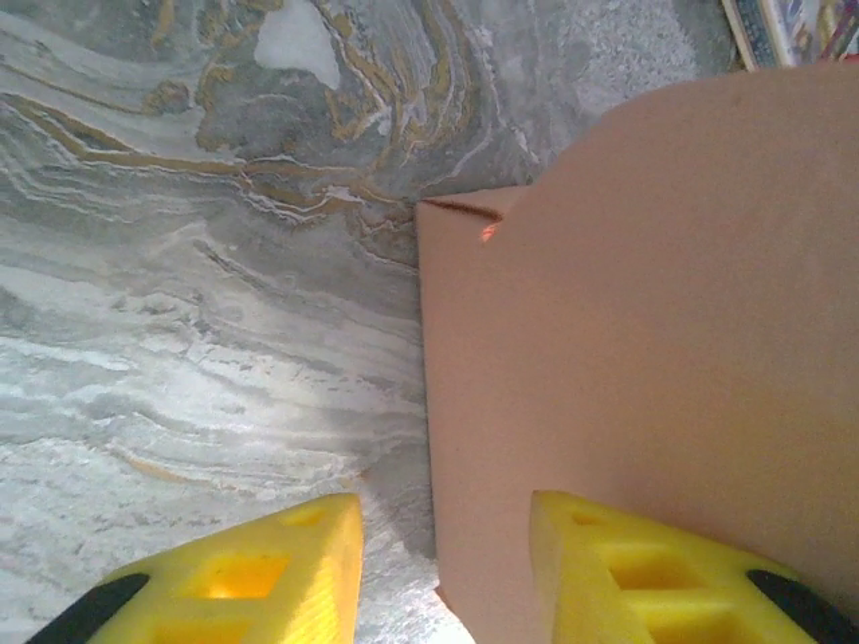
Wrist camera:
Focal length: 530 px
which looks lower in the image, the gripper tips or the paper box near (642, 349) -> the gripper tips
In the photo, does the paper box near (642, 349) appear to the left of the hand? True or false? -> false
